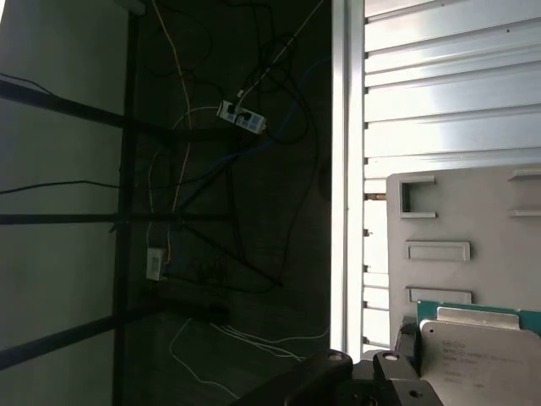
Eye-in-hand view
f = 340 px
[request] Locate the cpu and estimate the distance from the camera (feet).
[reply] (482, 351), 0.4 feet
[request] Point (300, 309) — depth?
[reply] 4.1 feet
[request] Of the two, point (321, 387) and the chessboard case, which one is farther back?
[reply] No chessboard case visible
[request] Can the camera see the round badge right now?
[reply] No
